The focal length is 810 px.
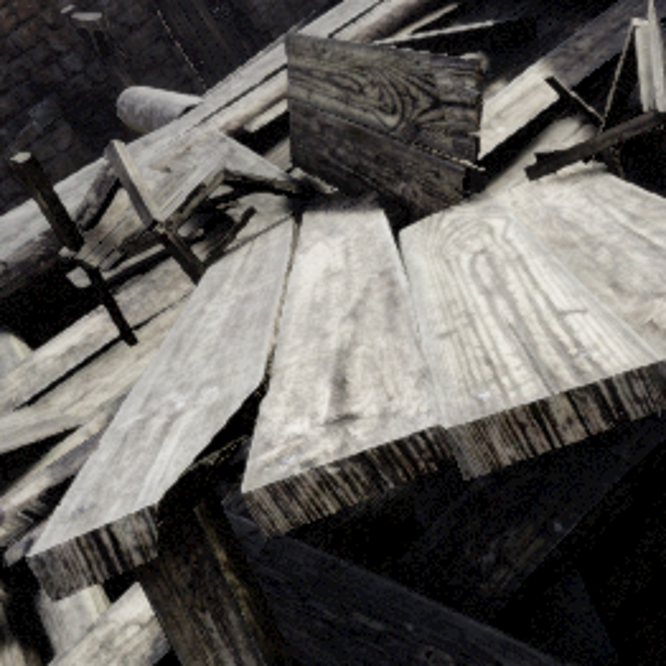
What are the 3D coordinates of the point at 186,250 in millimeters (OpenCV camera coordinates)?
(-575, -350, 3411)

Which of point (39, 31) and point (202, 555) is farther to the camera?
point (39, 31)

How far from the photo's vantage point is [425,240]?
2514 millimetres

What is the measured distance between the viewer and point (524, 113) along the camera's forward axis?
141 inches

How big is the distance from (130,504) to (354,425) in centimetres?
38

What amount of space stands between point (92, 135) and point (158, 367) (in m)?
15.9

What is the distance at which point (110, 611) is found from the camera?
9.51ft

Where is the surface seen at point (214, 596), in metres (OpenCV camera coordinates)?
(-0.20, 0.47, 1.54)

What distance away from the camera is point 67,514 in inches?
58.1

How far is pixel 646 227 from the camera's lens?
195 centimetres

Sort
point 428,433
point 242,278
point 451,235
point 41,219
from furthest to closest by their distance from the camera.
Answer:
point 41,219, point 242,278, point 451,235, point 428,433

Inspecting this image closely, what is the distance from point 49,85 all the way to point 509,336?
16452 millimetres

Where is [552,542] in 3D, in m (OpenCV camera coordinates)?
(0.58, 0.53, 2.08)

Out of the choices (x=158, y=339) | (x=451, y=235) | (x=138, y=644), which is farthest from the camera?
(x=158, y=339)

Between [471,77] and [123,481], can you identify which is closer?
[123,481]

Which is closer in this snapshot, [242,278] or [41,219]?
[242,278]

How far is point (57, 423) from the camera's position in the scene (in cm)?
401

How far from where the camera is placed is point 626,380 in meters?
1.24

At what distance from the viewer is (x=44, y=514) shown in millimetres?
3468

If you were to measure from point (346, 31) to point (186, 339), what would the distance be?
11.7 ft

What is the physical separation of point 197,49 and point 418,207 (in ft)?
51.8

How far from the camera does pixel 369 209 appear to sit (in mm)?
3430

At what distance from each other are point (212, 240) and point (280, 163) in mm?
633
